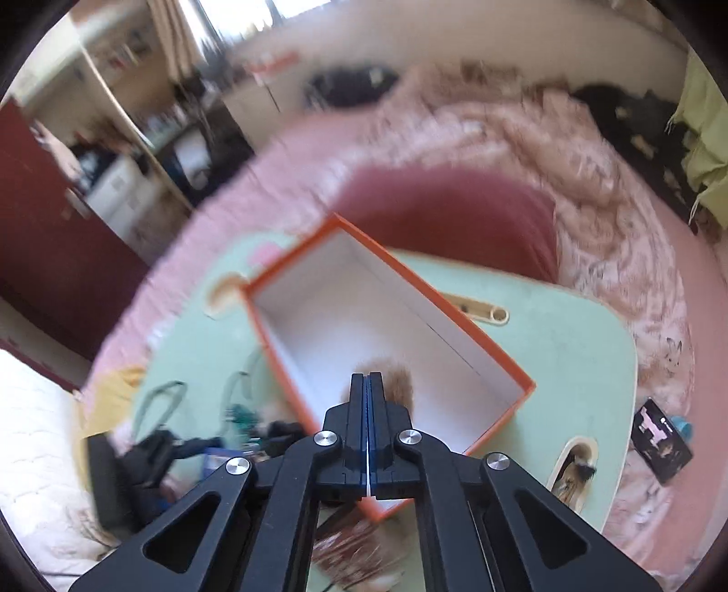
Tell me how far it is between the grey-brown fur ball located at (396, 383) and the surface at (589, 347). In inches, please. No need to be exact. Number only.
8
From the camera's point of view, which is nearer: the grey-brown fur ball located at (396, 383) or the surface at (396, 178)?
grey-brown fur ball located at (396, 383)
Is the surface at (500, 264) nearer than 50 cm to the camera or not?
Yes
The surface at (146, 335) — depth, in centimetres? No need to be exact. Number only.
63
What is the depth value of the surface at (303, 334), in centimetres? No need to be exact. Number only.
29
